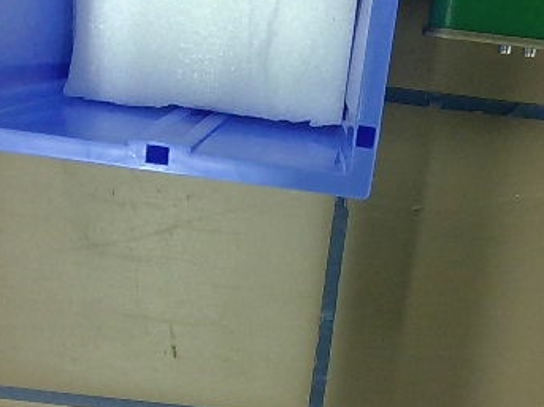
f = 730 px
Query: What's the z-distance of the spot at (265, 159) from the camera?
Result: ~35 cm
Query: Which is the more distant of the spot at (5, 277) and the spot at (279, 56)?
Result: The spot at (5, 277)
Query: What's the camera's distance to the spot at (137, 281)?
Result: ~50 cm
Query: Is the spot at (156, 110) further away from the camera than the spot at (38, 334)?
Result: No
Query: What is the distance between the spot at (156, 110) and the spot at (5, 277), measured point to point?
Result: ~17 cm
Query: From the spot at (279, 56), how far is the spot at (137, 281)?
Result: ~18 cm
